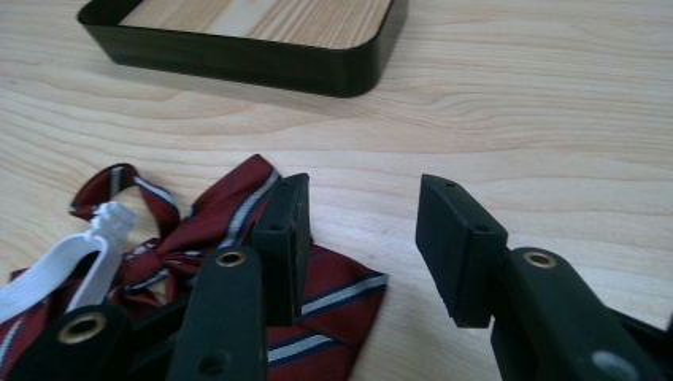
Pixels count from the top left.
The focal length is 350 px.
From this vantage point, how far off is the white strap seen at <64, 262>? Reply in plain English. About 0.134 m.
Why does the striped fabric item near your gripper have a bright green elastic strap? The strap is white, not green.
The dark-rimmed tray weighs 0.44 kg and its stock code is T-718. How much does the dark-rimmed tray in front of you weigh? 0.44 kg
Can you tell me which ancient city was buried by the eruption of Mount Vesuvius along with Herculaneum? Pompeii
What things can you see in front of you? I see a striped bow tie with an elastic strap, a dark-rimmed tray and my gripper's fingers on a wood-grain surface.
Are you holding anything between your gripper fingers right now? No, the gap is empty.
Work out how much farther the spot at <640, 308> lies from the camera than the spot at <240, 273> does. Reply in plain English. The spot at <640, 308> is 0.049 m farther back.
